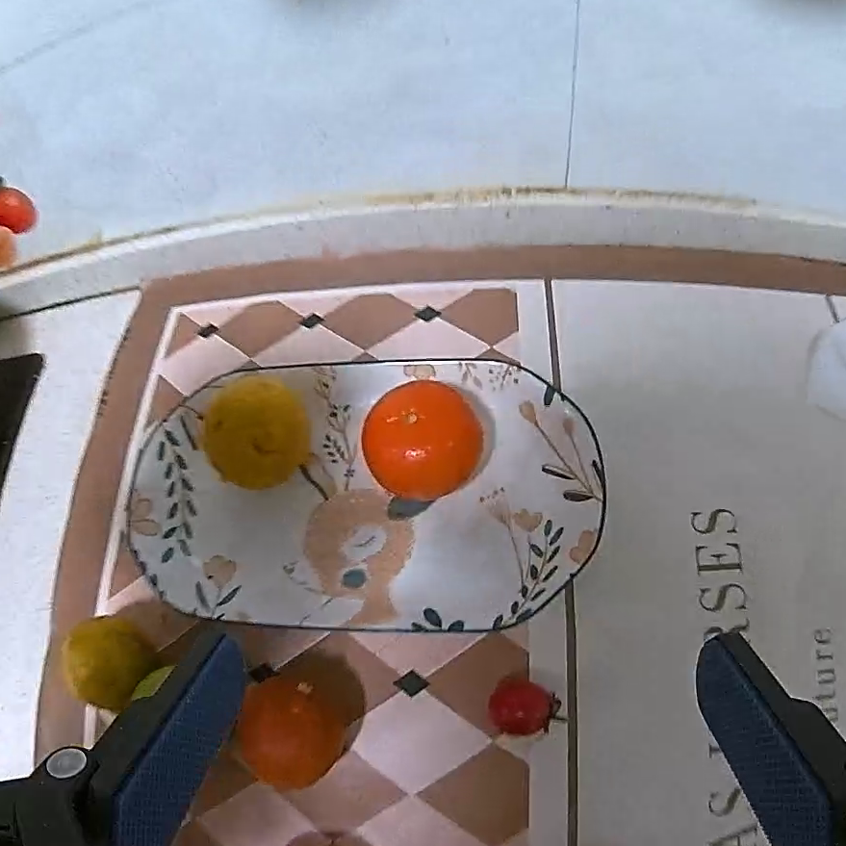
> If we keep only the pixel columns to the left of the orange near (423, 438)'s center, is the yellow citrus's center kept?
yes
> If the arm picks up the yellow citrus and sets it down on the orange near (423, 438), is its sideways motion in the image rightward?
yes
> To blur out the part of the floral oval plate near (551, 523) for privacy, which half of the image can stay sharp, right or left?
left
